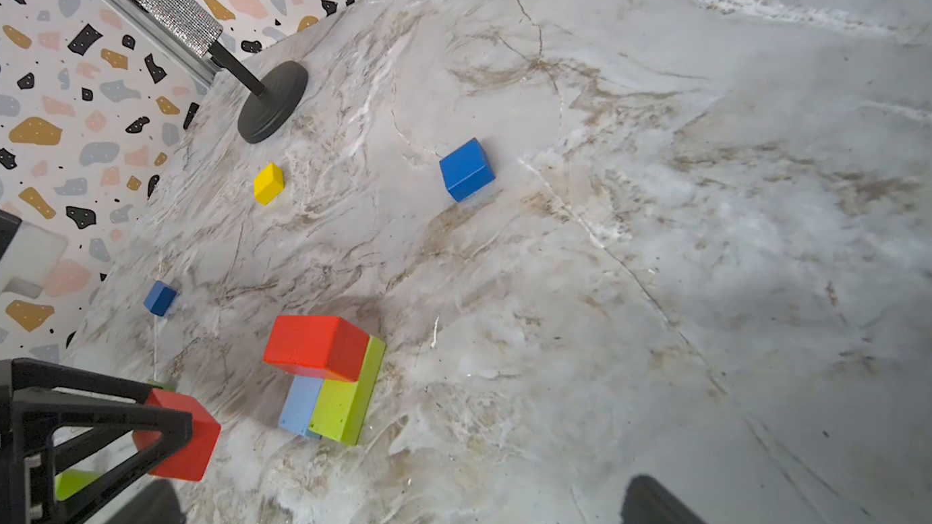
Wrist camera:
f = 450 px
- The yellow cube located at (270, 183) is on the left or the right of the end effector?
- left
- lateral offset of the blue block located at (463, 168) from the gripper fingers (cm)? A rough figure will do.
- right 4 cm
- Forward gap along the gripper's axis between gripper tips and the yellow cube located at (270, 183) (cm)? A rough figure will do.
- 38 cm
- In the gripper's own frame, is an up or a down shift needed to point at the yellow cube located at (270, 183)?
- down
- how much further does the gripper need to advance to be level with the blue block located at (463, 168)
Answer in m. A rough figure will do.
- 0.23 m
